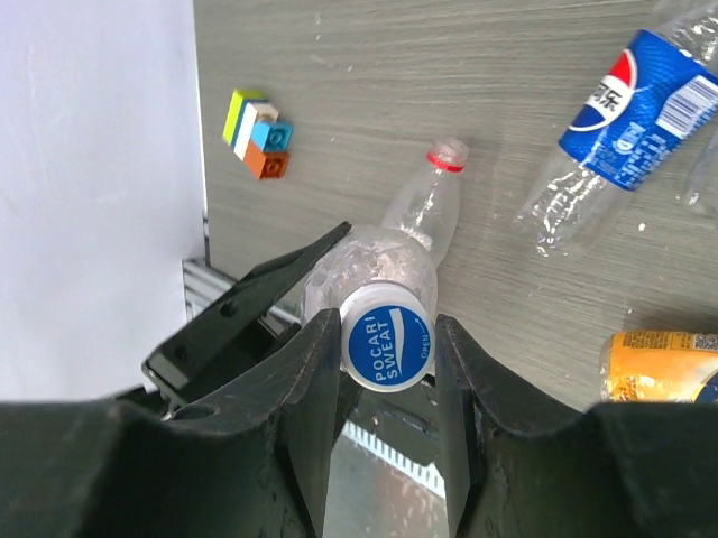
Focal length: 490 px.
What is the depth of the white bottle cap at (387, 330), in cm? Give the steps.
True size ≈ 3.2 cm
Opposite edges: (386, 282), (389, 391)
Apparent size = √((389 − 386)² + (391 − 282)²) = 109 px
Distance = focal length × true size ÷ apparent size = 490 × 3.2 ÷ 109 = 14.4 cm
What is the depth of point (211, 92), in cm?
64.0
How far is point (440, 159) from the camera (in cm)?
37.3
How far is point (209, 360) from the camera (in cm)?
24.1
